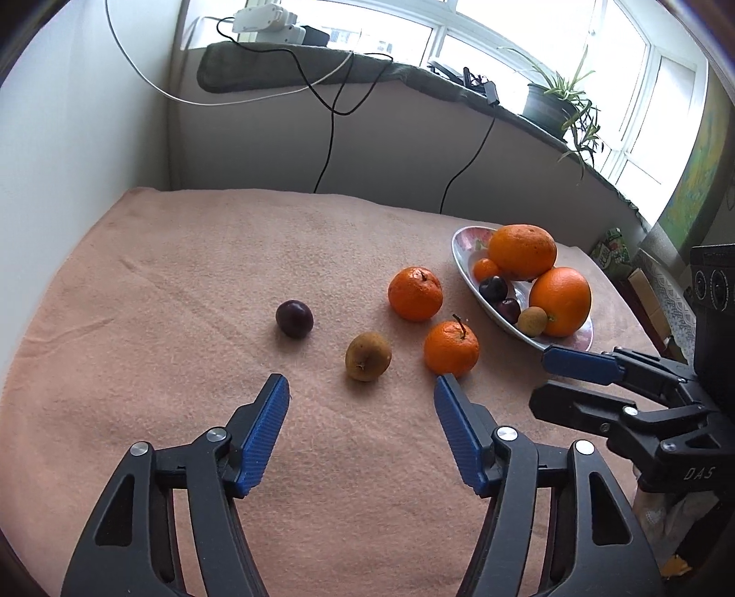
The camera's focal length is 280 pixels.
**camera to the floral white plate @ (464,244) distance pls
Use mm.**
It's 266 mm away.

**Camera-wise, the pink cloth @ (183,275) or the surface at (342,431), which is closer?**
The surface at (342,431) is nearer the lens.

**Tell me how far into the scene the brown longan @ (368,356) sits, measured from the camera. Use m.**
I'd estimate 0.157 m.

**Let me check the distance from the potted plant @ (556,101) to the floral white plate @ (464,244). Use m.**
0.529 m

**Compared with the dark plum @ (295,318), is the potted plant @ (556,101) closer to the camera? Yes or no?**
no

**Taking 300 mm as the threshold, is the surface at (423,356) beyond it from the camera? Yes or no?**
no

